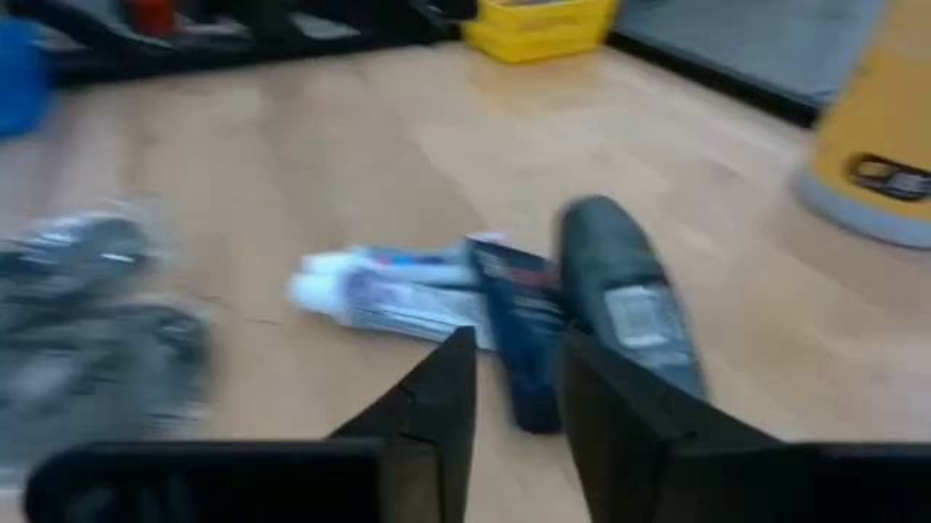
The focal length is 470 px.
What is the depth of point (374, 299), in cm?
20.9
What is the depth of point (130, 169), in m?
0.323
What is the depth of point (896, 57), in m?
0.240
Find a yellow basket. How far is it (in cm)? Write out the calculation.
Location: (534, 31)
Edge pixels: (464, 31), (605, 31)
Size in pixels = 605 − 464 = 141 px
True size ≈ 15.9 cm
Distance = focal length × true size ÷ size in pixels = 470 × 15.9 ÷ 141 = 53.0 cm
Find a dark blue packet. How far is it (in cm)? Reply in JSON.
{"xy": [515, 273], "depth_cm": 21.8}
